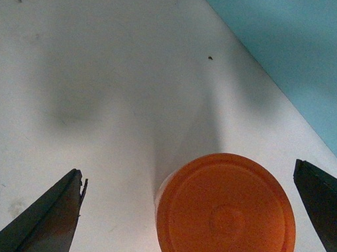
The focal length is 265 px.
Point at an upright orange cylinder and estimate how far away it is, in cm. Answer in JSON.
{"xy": [226, 211], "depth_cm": 8.5}
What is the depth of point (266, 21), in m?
0.147
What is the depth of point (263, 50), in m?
0.164
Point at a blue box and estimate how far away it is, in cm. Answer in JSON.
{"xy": [276, 16], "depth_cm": 13.8}
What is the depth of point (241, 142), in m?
0.168
